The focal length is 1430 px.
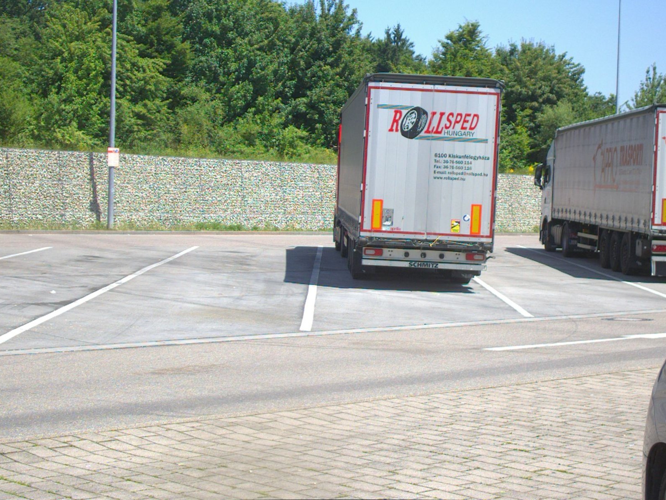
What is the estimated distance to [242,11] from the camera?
57694 mm

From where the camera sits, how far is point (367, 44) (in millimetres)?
62627

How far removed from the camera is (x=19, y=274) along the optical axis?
86.9ft

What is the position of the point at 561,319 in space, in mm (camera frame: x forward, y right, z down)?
(22360, 3583, 1079)

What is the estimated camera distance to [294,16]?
2348 inches

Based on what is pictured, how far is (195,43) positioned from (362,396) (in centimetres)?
4483

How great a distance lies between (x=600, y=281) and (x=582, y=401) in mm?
21311

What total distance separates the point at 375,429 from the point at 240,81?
161 ft

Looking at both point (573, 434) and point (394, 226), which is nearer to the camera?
point (573, 434)

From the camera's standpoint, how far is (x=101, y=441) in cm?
851

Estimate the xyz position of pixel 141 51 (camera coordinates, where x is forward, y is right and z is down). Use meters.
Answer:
(52.60, -7.05, -7.25)

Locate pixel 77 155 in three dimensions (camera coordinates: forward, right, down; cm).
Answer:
(4780, -855, -316)

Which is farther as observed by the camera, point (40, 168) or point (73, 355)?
point (40, 168)

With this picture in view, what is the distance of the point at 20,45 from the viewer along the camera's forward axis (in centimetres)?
5225

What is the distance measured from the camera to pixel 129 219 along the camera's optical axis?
161ft

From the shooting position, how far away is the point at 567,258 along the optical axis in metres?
40.6

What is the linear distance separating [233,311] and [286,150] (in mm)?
36319

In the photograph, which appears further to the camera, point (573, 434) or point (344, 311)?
point (344, 311)

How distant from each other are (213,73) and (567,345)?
133 feet

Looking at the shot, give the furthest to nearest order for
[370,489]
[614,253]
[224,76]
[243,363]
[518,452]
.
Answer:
[224,76], [614,253], [243,363], [518,452], [370,489]

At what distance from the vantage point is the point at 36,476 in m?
7.53

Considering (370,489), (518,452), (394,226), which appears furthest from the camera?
(394,226)

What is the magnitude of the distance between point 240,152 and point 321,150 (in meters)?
4.28
